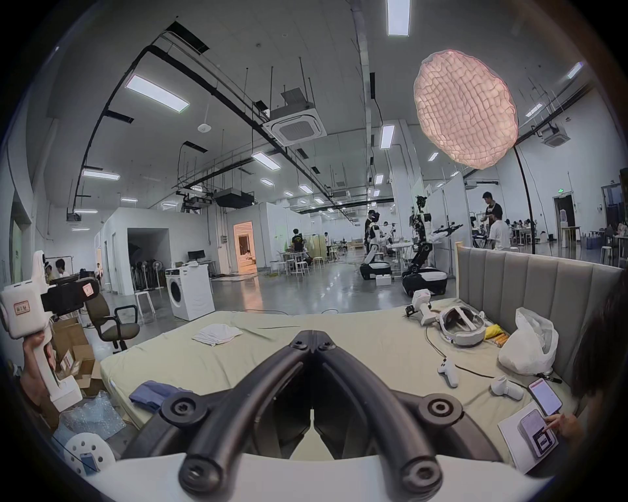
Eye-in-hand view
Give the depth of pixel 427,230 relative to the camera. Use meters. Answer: 2.36 m
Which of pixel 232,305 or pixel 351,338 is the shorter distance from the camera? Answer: Pixel 351,338
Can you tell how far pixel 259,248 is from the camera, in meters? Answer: 7.69 m
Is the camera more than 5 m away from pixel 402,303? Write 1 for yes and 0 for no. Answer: 0
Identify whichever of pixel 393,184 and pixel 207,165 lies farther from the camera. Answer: Pixel 207,165
